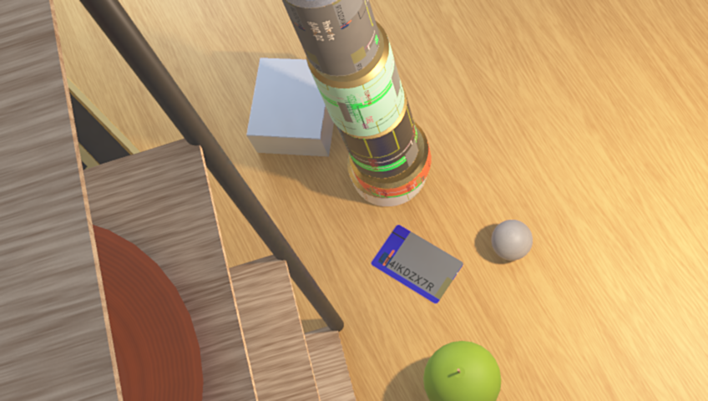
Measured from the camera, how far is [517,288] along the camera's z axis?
1.160 metres

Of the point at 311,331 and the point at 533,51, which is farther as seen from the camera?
the point at 533,51

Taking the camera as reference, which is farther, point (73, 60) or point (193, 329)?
point (73, 60)

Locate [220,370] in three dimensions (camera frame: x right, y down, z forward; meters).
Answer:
(-0.080, 0.102, 0.665)

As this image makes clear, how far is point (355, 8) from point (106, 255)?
302mm

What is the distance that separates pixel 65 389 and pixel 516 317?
786 millimetres

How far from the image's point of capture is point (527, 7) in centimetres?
127.6

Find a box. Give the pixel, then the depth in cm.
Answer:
[288, 110], 122.5 cm

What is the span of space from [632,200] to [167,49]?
575 millimetres

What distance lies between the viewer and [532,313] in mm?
1148

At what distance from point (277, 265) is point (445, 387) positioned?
0.232 m

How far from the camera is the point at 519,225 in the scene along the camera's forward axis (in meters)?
1.145

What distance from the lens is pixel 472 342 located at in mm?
1104

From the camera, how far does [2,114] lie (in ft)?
1.522

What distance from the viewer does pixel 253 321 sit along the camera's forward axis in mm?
932

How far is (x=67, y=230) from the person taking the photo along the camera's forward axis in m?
0.439

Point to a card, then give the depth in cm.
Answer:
[417,264], 118.8 cm

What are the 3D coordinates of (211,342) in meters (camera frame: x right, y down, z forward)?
(-0.086, 0.086, 0.672)

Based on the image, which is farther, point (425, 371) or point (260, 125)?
point (260, 125)
